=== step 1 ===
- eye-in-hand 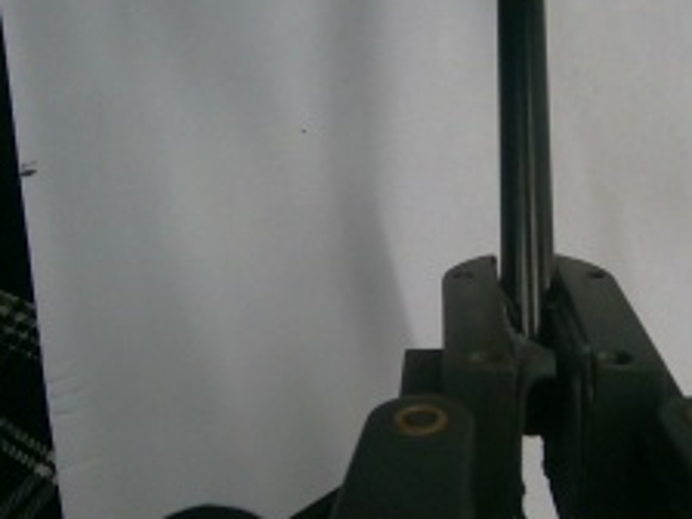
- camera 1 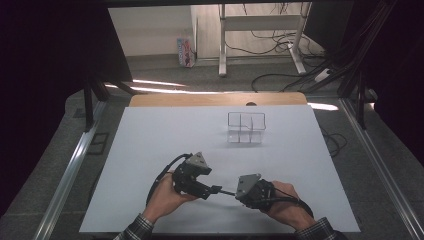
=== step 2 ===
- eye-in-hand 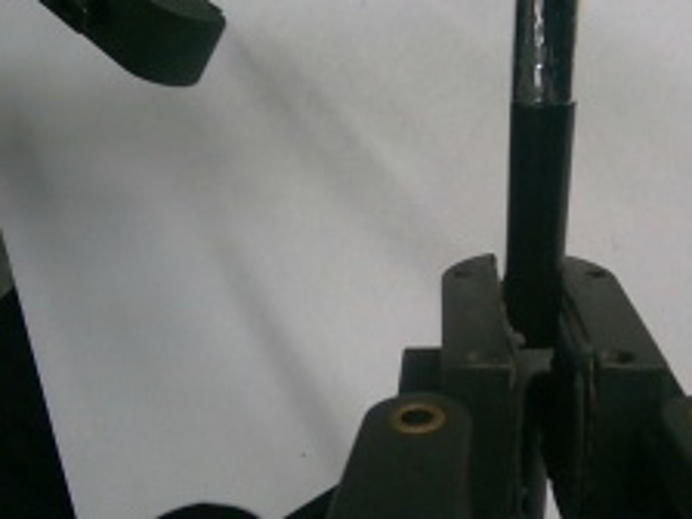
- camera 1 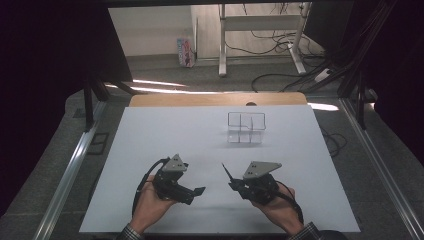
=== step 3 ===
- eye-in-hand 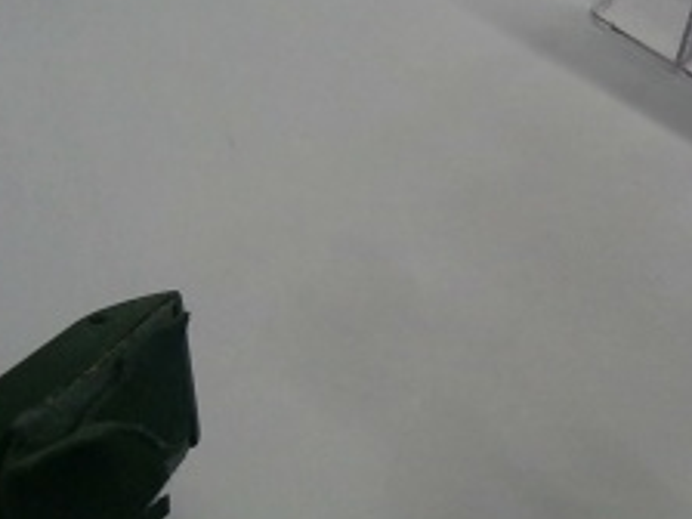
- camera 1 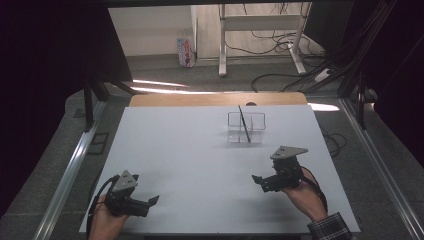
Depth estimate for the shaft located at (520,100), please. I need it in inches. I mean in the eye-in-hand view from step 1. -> 3.7 in
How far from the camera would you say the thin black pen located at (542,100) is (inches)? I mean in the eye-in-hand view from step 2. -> 3.1 in
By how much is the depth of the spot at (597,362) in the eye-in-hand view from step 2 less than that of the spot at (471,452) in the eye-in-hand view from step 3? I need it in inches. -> 3.9 in
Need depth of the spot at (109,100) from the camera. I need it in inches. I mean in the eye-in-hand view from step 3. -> 10.4 in
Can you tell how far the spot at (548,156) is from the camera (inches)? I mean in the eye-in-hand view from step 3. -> 8.5 in
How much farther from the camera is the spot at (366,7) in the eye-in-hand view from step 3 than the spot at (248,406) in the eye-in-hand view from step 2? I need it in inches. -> 2.3 in
